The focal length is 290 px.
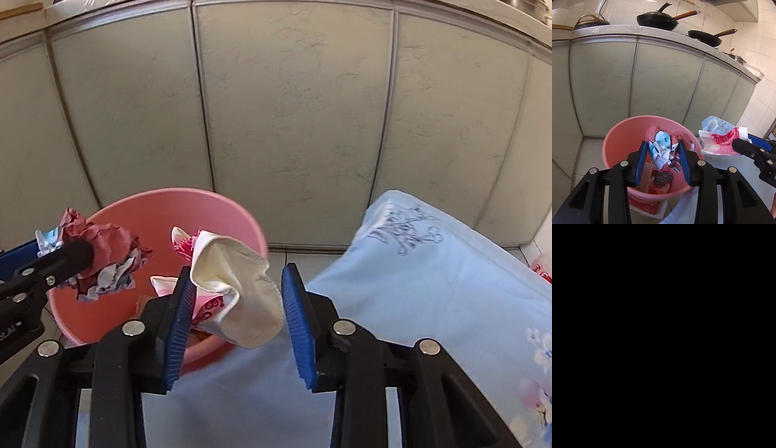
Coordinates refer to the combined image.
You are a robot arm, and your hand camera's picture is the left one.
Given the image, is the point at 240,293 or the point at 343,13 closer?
the point at 240,293

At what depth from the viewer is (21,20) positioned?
1.041ft

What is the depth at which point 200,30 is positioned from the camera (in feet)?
1.520

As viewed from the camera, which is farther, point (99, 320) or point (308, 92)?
point (308, 92)

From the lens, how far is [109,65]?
19.68 inches

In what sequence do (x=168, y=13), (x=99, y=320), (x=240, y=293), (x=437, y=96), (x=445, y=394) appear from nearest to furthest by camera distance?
(x=445, y=394), (x=240, y=293), (x=99, y=320), (x=168, y=13), (x=437, y=96)

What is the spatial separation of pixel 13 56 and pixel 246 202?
2.245 ft

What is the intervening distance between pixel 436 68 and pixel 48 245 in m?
0.686

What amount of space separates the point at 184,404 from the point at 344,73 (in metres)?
0.585

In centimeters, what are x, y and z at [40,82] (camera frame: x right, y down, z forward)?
(-54.0, -32.2, 45.1)

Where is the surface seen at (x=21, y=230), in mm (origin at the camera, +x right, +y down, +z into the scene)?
(-557, 30, 467)

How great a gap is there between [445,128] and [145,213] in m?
0.649

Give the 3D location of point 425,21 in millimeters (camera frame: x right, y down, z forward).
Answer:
(316, -387, 421)

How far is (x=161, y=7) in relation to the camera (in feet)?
1.386

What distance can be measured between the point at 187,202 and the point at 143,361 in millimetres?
294

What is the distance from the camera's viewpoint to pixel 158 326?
81 millimetres

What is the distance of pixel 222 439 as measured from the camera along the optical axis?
15.4 centimetres

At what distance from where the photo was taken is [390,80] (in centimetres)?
51.9

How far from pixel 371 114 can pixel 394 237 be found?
1.296ft

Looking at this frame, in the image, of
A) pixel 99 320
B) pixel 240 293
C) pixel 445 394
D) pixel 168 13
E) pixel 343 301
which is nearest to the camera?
pixel 445 394

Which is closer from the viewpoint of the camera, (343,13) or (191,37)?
(343,13)

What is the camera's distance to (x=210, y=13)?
1.441 ft

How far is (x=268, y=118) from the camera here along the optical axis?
594 millimetres
